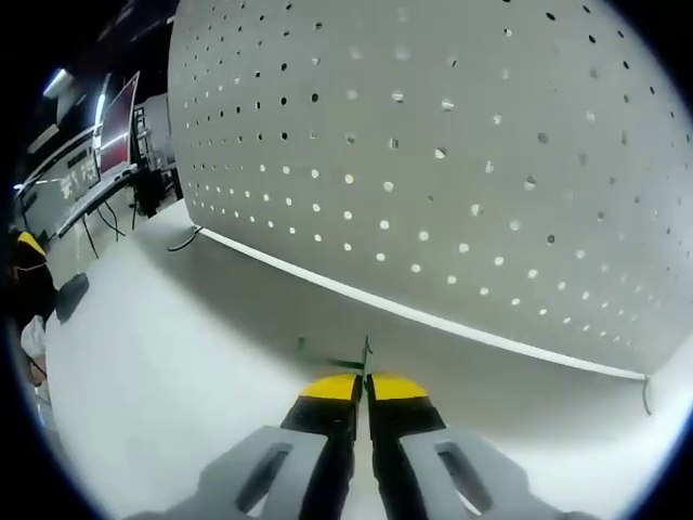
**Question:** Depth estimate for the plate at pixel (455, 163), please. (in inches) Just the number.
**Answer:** 4.1

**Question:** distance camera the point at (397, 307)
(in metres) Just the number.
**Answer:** 0.189

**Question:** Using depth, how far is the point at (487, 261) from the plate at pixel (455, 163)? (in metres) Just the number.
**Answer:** 0.063

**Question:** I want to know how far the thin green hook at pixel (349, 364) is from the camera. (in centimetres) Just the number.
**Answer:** 14.9

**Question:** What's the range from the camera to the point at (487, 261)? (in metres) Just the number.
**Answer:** 0.126

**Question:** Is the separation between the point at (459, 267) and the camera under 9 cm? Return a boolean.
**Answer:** False

